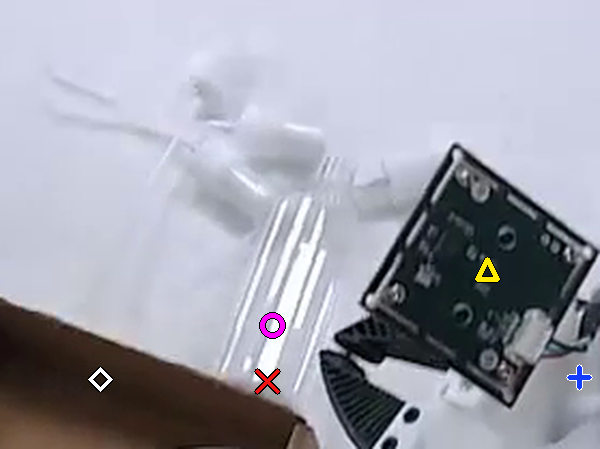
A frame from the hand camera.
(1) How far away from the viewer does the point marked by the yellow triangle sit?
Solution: 25.5 cm
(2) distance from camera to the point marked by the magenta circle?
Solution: 40.0 cm
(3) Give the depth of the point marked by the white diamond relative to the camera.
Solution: 39.4 cm
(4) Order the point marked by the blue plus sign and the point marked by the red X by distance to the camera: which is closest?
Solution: the point marked by the blue plus sign
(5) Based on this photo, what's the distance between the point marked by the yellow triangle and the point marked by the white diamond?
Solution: 19.9 cm
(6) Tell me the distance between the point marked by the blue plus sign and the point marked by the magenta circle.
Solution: 16.5 cm
